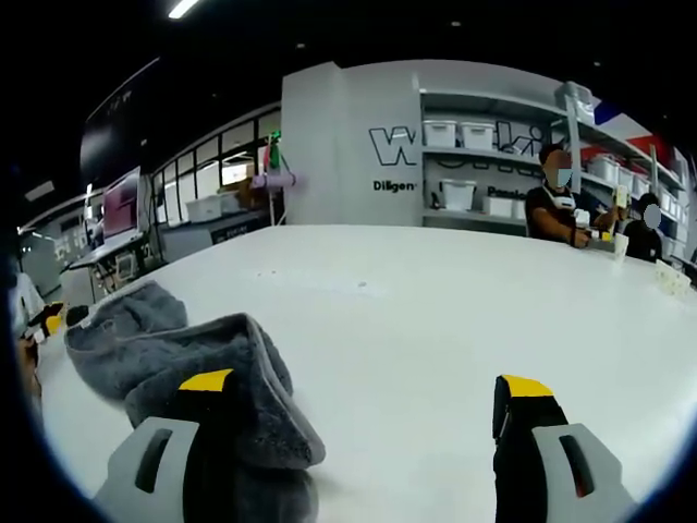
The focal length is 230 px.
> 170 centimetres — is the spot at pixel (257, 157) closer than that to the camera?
No.
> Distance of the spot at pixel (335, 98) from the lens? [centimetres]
Approx. 215.7 centimetres.
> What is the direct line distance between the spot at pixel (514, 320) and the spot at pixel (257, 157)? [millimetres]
Approx. 4234 millimetres.
